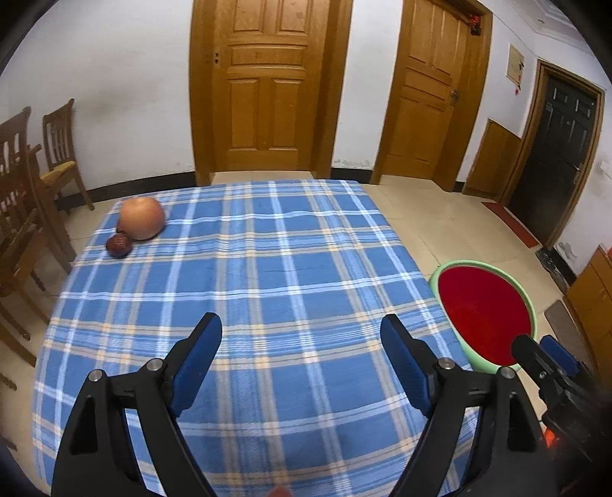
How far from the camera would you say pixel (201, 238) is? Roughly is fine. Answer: ~13 in
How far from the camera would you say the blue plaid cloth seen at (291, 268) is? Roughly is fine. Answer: ~12 in
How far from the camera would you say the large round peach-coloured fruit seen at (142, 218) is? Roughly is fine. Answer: ~11 in
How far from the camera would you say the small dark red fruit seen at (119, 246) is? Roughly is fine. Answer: ~10 in
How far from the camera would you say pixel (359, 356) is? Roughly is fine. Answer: ~8 in
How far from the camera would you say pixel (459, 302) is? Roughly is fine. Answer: ~17 in
